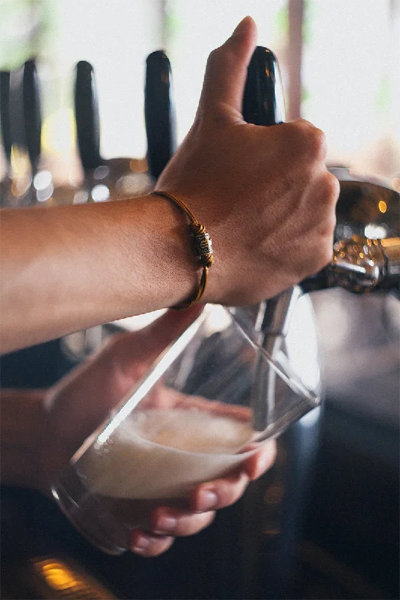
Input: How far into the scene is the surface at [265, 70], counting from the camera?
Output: Estimated at 55.3 cm.
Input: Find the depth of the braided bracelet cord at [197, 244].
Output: Maybe 53.4 cm.
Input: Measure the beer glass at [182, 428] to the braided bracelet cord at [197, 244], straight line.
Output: That's roughly 10.3 cm.
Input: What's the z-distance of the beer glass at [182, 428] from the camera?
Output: I'd estimate 56.6 cm.
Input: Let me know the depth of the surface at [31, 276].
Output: Roughly 48.7 cm.
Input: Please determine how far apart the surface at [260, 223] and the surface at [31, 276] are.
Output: approx 13.0 cm
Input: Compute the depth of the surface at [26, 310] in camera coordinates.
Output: I'd estimate 49.4 cm.
